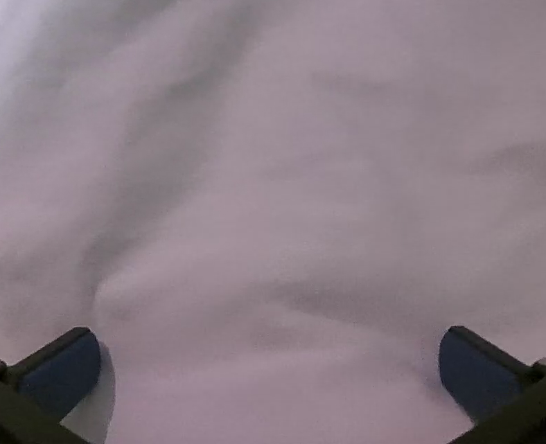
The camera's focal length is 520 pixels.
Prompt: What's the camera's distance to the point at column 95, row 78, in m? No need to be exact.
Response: 0.18 m

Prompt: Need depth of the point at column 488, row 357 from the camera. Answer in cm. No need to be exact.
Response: 11 cm

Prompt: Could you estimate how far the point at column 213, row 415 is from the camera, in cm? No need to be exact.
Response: 13 cm

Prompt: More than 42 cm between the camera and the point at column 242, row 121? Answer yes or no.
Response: no

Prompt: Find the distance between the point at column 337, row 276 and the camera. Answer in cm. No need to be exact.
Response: 15 cm

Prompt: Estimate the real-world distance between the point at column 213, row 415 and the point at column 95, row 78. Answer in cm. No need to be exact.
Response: 12 cm

